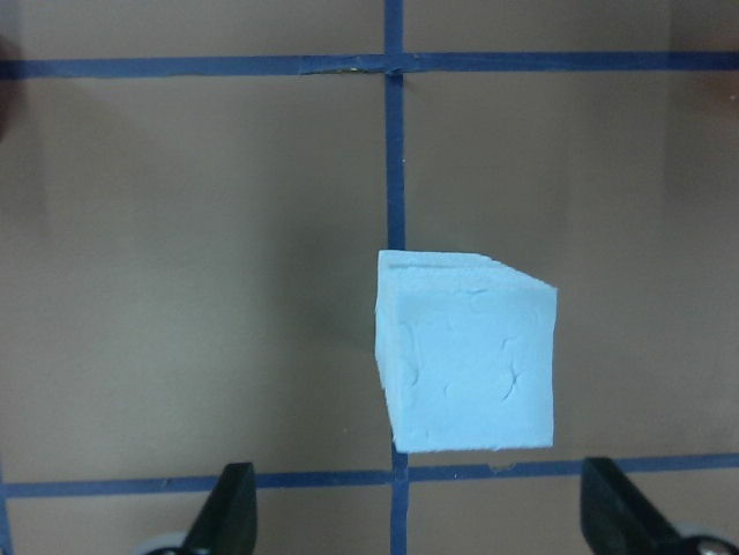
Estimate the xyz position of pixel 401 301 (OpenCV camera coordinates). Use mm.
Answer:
(10, 8, 195)

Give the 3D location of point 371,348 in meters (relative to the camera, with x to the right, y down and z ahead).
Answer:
(-0.001, 0.040, 0.311)

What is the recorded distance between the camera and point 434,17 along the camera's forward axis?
0.283 metres

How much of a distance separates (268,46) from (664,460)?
33.5 centimetres

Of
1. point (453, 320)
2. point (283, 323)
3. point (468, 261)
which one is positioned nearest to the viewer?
point (453, 320)

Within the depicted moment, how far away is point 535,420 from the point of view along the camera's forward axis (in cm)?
20.0

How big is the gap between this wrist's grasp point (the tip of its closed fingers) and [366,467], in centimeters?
17.2

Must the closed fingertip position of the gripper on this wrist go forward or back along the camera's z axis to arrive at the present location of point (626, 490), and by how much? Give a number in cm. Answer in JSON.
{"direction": "back", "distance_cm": 3.6}

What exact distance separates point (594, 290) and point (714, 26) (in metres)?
0.156

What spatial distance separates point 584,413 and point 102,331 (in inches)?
11.27

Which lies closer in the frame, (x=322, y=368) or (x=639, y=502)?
(x=639, y=502)

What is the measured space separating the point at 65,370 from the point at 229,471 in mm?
218

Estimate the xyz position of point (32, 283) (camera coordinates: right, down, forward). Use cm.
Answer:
(-19.0, 0.2, 29.8)

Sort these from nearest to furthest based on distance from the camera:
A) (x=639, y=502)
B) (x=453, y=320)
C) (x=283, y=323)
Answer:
(x=639, y=502) → (x=453, y=320) → (x=283, y=323)

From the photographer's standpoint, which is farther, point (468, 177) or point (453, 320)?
point (468, 177)

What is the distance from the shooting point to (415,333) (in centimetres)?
19.5

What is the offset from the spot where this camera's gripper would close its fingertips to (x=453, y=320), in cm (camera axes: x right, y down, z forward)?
(1.7, -4.3, 3.3)

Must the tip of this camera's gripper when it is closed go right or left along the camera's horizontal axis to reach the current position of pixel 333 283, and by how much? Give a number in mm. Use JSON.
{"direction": "left", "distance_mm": 35}

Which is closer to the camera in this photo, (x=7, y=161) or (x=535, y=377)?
(x=535, y=377)

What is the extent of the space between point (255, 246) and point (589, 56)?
0.209 m

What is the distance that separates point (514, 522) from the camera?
332 millimetres

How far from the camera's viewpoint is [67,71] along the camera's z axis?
0.923 feet

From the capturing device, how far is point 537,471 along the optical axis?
1.072ft

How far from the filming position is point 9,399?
308 millimetres

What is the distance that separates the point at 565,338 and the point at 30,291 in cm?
30.6

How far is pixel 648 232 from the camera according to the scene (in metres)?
0.305

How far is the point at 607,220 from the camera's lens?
303mm
